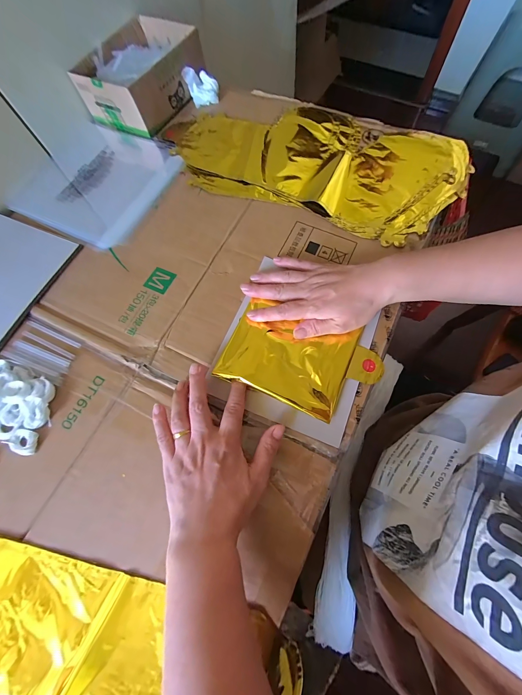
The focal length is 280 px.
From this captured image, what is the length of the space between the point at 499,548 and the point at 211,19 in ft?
5.362

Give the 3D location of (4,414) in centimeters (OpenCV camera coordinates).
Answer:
(-28.2, 7.3, 32.4)

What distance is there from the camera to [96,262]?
39.7 centimetres

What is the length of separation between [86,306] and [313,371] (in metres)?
0.302

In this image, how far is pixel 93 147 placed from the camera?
51.9cm

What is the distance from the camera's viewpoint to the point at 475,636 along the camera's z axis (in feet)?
0.516

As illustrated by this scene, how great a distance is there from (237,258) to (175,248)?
87 mm

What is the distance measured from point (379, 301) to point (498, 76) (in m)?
1.849

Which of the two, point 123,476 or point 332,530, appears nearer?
point 123,476

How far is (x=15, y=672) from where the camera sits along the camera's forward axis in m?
0.248

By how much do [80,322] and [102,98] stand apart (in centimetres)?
37.5

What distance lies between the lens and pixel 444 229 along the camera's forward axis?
0.688 m

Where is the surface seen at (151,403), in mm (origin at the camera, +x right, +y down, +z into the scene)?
(-122, 62, 322)

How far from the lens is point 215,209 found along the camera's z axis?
41.3 cm

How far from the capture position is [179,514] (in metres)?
0.245

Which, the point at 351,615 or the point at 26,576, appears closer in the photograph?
the point at 26,576

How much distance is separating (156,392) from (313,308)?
203 mm

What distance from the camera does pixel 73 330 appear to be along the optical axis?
1.193ft

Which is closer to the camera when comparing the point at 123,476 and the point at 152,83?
the point at 123,476

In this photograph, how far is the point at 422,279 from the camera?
0.290 metres

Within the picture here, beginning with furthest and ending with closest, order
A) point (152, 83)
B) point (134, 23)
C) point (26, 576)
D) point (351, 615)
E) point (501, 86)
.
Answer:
1. point (501, 86)
2. point (134, 23)
3. point (152, 83)
4. point (351, 615)
5. point (26, 576)

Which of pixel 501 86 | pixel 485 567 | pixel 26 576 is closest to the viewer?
pixel 485 567

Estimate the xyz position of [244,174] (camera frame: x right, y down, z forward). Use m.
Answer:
(-0.026, -0.280, 0.454)
